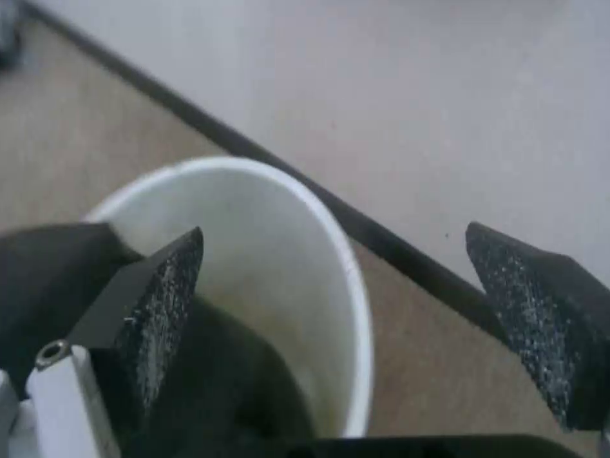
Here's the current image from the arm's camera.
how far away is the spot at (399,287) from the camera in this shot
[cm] about 52.2 centimetres
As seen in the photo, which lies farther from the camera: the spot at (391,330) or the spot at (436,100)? the spot at (391,330)
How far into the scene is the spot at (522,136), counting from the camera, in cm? about 31.3 centimetres
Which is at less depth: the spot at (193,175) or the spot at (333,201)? the spot at (193,175)
